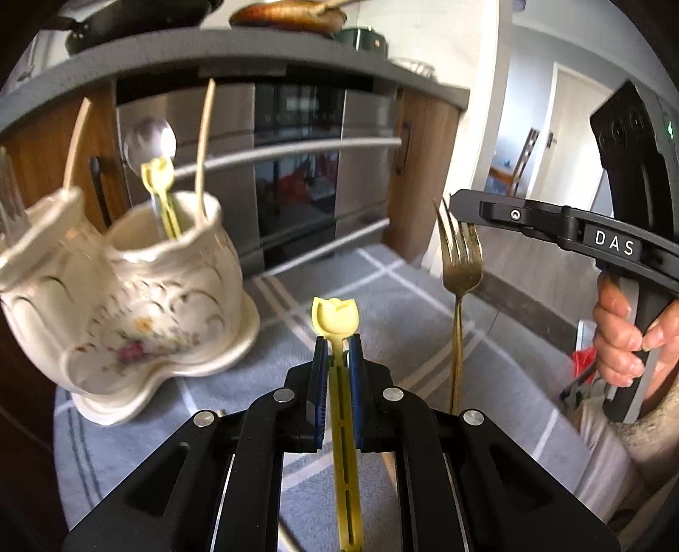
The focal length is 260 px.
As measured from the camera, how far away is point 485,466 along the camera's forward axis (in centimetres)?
4.6

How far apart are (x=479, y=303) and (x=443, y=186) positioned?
537 mm

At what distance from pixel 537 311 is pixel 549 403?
3.931 ft

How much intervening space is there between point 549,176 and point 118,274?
3.764 meters

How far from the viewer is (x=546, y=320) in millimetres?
999

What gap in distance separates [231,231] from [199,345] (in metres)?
0.298

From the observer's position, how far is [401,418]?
7.0 cm

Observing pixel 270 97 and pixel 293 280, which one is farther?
pixel 270 97

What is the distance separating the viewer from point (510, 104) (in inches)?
85.99

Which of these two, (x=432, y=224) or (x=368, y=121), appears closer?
(x=368, y=121)

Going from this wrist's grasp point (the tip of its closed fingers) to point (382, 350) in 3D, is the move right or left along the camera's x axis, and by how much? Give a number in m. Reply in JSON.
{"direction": "right", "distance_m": 0.037}

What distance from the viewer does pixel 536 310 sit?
1.055 metres

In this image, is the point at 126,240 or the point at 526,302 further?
the point at 526,302

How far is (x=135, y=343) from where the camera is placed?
115 mm

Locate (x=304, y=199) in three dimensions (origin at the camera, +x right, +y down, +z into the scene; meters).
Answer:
(-0.069, -0.158, 0.490)

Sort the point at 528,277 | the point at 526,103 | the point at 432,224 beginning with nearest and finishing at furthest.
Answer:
the point at 432,224 → the point at 528,277 → the point at 526,103

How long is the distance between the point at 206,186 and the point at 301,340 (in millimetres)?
270

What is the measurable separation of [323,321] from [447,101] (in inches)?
33.78

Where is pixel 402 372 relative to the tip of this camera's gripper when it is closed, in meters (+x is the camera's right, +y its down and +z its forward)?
(0.051, 0.040, 0.070)

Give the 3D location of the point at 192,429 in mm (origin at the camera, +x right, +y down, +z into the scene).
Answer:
(-44, 45, 60)

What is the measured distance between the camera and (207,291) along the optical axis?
132 mm

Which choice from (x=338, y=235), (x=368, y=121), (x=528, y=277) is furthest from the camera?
(x=528, y=277)

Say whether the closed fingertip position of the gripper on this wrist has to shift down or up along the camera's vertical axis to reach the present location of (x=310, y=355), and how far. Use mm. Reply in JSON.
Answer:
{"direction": "down", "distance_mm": 26}

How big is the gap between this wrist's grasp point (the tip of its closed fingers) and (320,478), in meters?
0.091

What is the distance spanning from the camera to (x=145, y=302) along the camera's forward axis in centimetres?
11.1

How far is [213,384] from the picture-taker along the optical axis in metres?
0.173

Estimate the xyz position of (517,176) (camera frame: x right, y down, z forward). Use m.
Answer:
(1.484, -0.869, 1.695)
